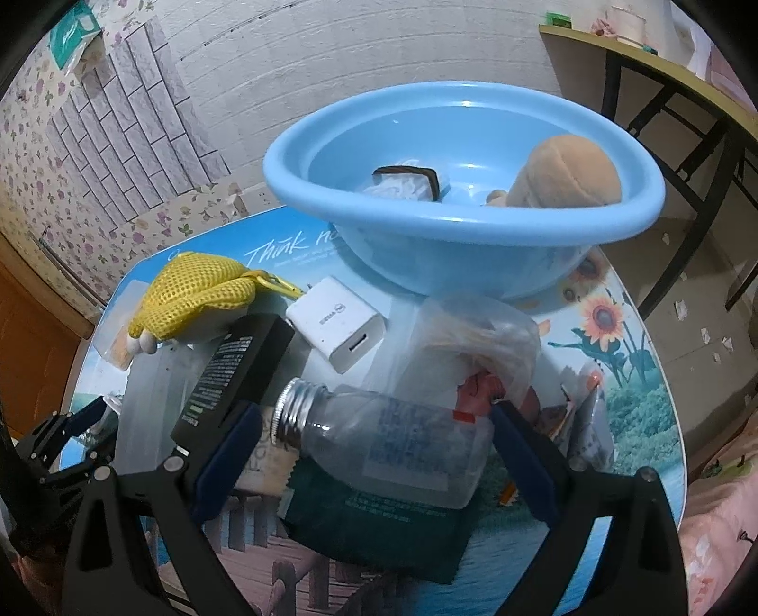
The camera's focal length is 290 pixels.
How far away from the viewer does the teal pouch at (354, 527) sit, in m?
0.098 meters.
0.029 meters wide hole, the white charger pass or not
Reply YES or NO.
NO.
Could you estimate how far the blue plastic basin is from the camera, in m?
0.225 meters.
